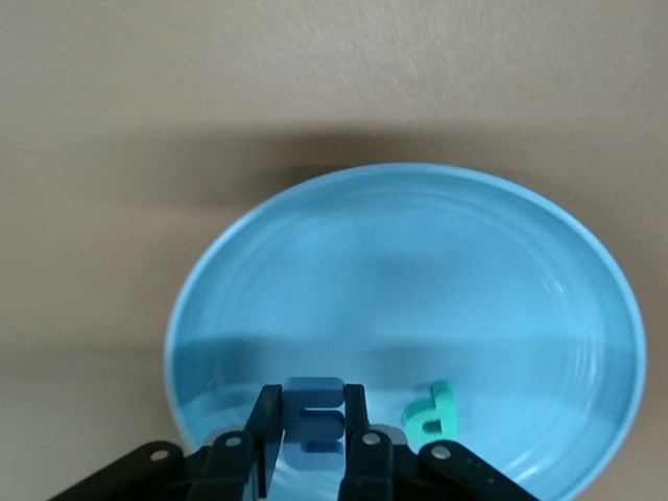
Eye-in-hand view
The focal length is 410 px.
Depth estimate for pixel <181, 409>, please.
Roughly 178 mm.

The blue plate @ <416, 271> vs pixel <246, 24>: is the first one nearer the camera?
No.

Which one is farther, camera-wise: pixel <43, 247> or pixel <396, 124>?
Pixel <43, 247>.

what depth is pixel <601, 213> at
Roughly 165 mm.

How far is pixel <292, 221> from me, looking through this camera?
Roughly 159 mm.

